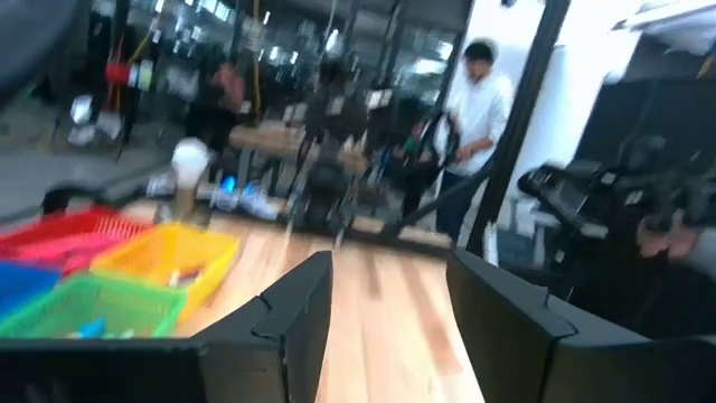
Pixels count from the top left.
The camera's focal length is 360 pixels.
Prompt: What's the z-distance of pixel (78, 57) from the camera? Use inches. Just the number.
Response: 148.0

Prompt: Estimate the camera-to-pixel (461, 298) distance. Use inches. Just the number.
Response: 3.7

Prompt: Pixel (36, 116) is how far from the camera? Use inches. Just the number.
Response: 148.7

